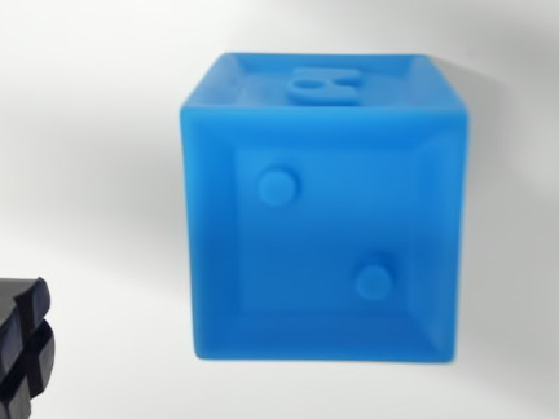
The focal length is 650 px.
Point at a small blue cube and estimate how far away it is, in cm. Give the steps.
Position in the image: (324, 158)
Edges: (188, 205), (461, 209)
Size in pixels = sqrt((461 - 188)**2 + (209 - 205)**2) = 273 px
Real size ~ 4.9 cm
Distance = focal length * real size / size in pixels = 650 * 4.9 / 273 = 11.7 cm
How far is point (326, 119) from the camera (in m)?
0.113
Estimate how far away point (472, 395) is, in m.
0.193
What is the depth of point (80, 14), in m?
0.163
